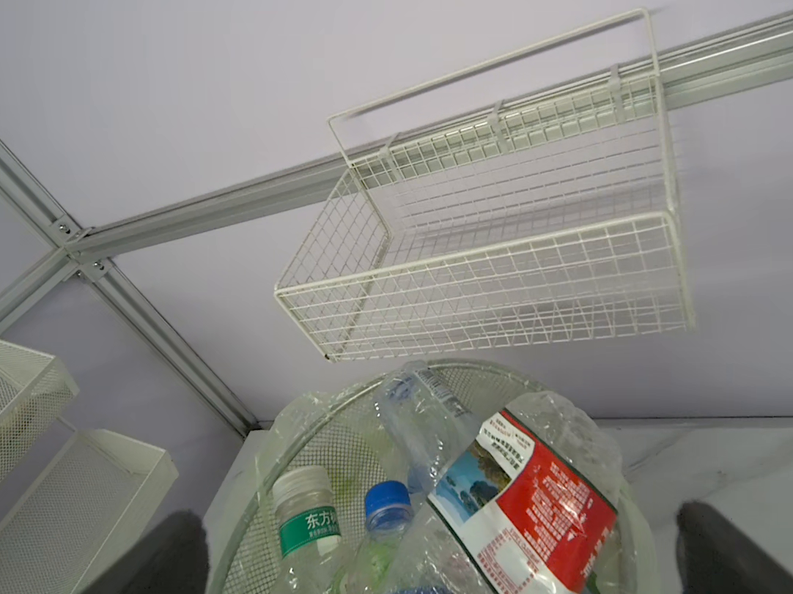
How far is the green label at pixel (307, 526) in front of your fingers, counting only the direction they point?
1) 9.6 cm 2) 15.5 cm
2

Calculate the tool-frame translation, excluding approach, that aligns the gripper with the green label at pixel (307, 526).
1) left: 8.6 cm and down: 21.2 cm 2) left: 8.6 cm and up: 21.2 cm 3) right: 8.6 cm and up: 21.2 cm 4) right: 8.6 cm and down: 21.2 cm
1

